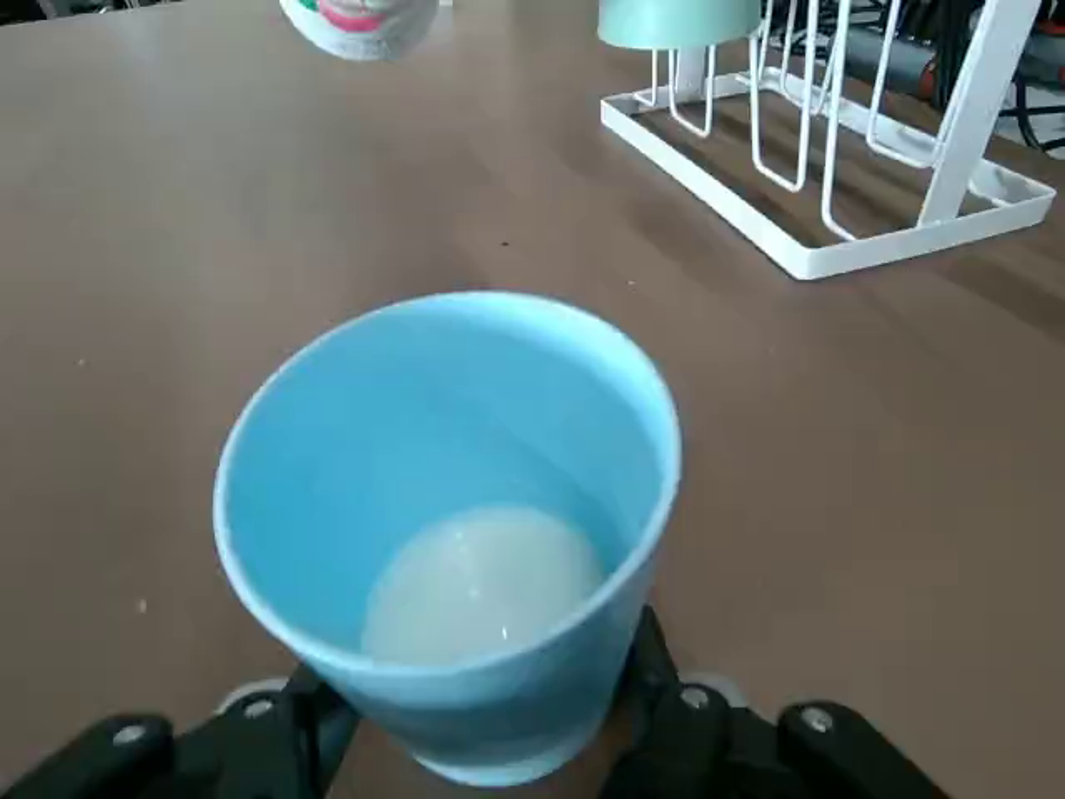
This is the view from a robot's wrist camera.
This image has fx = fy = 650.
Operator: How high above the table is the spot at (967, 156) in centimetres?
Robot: 4.2
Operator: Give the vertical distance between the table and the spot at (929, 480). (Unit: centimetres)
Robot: 0.0
